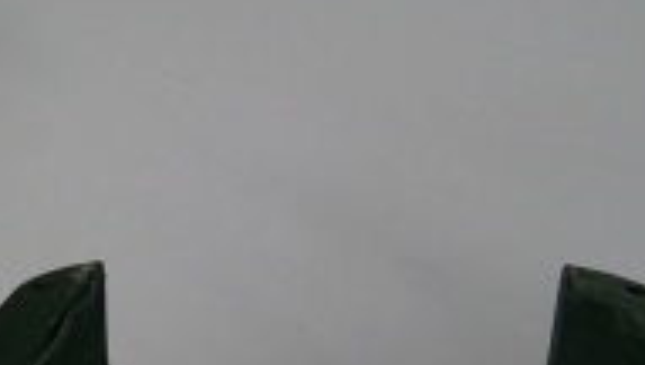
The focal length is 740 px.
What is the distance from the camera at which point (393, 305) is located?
0.207 metres

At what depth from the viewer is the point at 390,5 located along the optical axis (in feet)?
0.954

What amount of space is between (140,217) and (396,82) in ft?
0.329

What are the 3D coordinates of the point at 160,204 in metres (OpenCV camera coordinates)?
(-0.056, 0.008, 0.248)

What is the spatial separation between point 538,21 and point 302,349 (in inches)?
5.70

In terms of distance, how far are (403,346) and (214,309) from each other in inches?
2.27

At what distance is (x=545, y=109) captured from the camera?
24.3 centimetres

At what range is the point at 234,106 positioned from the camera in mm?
271

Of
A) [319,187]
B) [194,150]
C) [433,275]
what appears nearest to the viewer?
[433,275]

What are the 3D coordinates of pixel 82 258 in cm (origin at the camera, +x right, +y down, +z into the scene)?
(-8.0, 2.5, 23.9)

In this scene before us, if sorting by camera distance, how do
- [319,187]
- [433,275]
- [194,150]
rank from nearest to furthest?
1. [433,275]
2. [319,187]
3. [194,150]

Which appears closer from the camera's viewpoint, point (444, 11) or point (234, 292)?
point (234, 292)

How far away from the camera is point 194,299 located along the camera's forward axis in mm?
221

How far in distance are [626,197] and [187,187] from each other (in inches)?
5.36

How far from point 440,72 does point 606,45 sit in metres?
0.053

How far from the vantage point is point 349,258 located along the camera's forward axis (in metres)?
0.220

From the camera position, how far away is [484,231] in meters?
0.218

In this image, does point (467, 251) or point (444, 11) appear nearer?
point (467, 251)

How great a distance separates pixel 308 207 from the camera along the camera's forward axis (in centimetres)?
23.5

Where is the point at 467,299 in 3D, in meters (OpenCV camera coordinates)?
(0.040, 0.032, 0.205)

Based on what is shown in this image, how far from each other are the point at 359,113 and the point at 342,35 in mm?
43

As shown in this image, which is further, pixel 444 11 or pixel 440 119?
pixel 444 11

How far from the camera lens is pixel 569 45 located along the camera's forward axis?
258 millimetres
